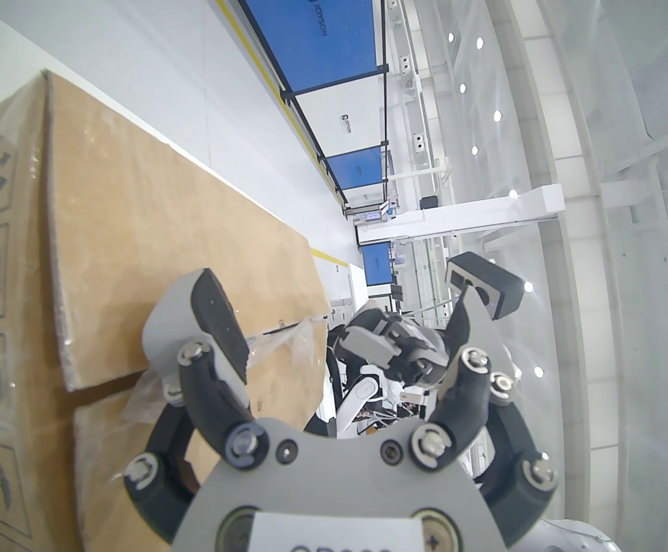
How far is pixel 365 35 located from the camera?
201.0 centimetres

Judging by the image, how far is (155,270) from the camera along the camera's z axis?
0.113 m

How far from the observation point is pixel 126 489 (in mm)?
61

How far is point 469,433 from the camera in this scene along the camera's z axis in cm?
6.3

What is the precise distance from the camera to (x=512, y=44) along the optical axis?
4.570 meters

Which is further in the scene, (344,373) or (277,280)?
(344,373)

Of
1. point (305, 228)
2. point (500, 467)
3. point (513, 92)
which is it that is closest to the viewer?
point (500, 467)

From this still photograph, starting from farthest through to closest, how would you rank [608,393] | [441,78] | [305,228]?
[441,78] > [608,393] > [305,228]

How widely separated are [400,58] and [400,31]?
0.528 metres

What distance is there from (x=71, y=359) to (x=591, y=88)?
6520 mm

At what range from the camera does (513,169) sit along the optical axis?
5097 mm

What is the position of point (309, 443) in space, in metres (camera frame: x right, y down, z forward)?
(-0.008, 0.042, 0.061)

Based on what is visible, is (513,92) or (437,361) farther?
(513,92)

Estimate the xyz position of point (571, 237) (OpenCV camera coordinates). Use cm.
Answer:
(405.6, -68.0, 420.8)

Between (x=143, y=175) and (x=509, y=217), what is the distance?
5.944m

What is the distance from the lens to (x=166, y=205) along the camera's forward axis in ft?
0.407

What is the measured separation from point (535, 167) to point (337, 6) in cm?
486.2

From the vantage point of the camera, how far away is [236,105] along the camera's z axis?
5.427ft

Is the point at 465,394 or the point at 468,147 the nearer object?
the point at 465,394

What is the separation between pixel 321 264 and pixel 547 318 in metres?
4.639

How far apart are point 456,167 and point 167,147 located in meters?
7.407

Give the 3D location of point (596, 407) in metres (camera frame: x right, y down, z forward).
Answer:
(4.549, 2.368, 4.039)

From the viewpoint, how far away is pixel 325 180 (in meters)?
4.070
